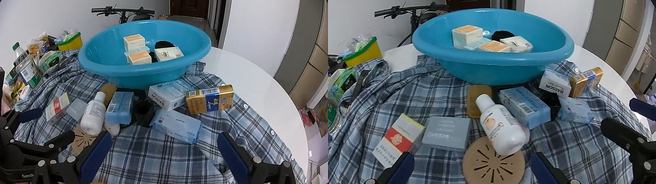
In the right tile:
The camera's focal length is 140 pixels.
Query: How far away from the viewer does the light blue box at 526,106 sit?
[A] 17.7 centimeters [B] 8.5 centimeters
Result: A
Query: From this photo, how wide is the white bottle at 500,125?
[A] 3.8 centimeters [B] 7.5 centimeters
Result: A
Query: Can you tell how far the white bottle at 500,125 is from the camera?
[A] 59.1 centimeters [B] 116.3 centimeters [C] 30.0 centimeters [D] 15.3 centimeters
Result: D
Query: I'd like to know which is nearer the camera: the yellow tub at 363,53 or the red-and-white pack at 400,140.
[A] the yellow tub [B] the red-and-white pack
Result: B
